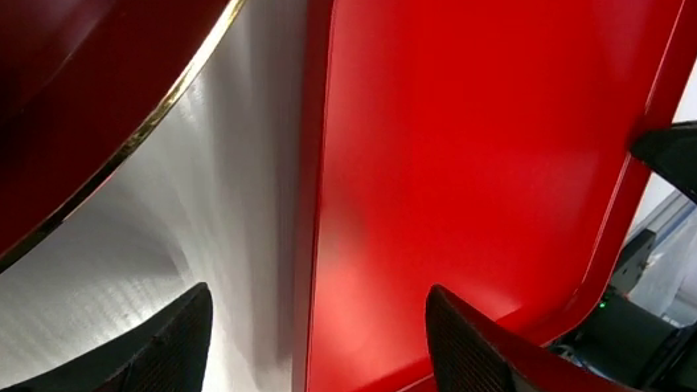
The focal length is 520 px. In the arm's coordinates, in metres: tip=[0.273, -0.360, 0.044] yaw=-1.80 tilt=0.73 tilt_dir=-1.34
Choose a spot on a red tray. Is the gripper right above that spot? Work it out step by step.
Red tray: at (493, 53)
Going straight down, the gripper lands at: (293, 276)
Offset right in the picture ≈ 0.081 m
Offset up in the picture ≈ 0.053 m
Picture right, in the arm's axes = (cos(yaw), sin(yaw)) = (cos(-1.80), sin(-1.80)) = (-0.227, -0.974)
Picture up, in the arm's axes = (-sin(yaw), cos(yaw)) = (0.974, -0.227)
Move = offset right * picture right + offset up * picture up = 0.081 * (-0.227, -0.974) + 0.053 * (0.974, -0.227) = (0.033, -0.091) m
Target = tip + move = (0.273, -0.360) + (0.033, -0.091) = (0.306, -0.451) m
Distance to move = sqrt(0.033^2 + (-0.091)^2) = 0.097 m
Lined up (within 0.02 m)? 0.097 >= 0.02, so no
